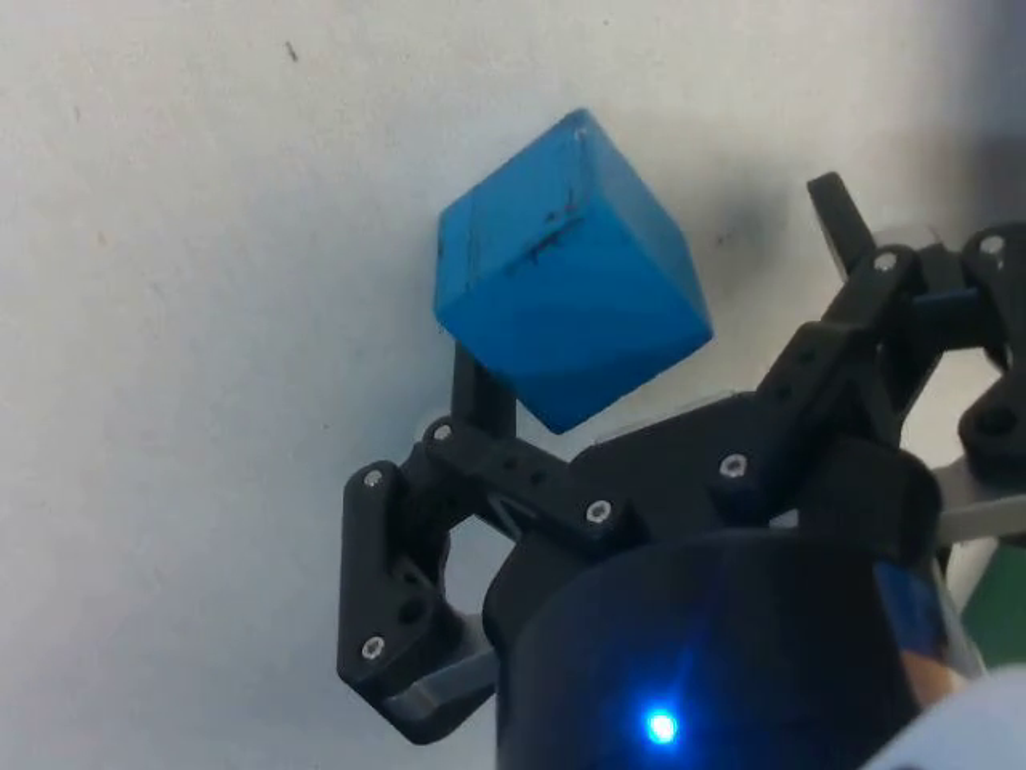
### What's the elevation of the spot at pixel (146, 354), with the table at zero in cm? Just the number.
0.0

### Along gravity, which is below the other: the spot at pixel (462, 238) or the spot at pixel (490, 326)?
spot at pixel (462, 238)

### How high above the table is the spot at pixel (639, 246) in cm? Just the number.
4.9

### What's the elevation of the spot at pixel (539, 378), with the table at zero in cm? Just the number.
5.0

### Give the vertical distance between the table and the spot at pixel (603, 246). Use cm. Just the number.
5.0

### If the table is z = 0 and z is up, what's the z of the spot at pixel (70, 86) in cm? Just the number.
0.0

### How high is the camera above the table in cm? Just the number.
24.0

